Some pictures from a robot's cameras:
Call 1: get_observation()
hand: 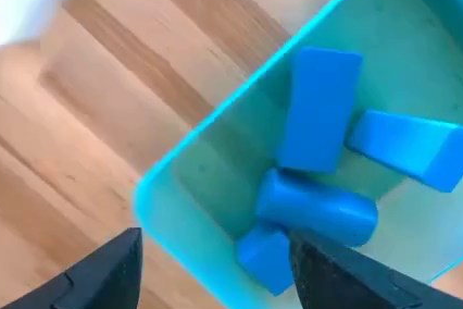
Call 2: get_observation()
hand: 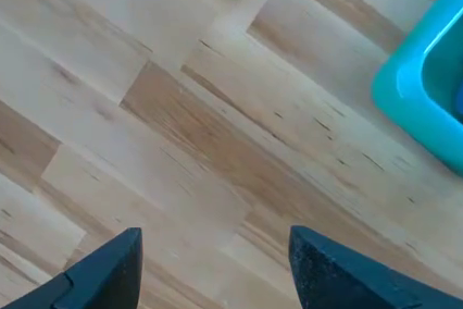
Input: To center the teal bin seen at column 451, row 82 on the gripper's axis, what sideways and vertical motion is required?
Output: 0.174 meters to the right; 0.035 meters up.
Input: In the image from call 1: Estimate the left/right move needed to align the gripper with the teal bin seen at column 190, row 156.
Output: 0.007 meters to the left.
